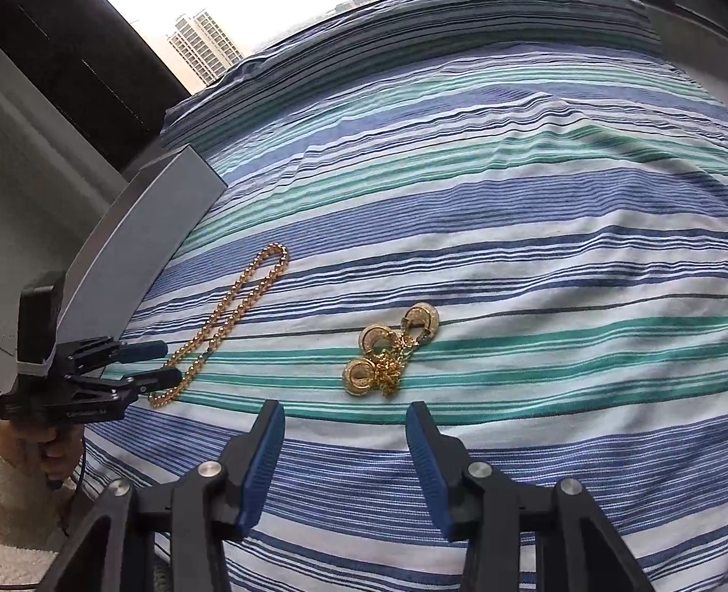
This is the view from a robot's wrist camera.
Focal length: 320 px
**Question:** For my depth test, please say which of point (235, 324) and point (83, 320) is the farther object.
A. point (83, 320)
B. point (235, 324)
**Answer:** A

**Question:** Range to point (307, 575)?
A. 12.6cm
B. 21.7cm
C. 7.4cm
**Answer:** A

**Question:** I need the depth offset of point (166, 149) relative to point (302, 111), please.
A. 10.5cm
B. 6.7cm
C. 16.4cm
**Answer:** C

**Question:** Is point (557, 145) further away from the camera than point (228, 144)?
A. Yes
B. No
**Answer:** B

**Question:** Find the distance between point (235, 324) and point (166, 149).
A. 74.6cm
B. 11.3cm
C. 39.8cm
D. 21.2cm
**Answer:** A

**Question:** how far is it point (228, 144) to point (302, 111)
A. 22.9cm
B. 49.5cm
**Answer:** A

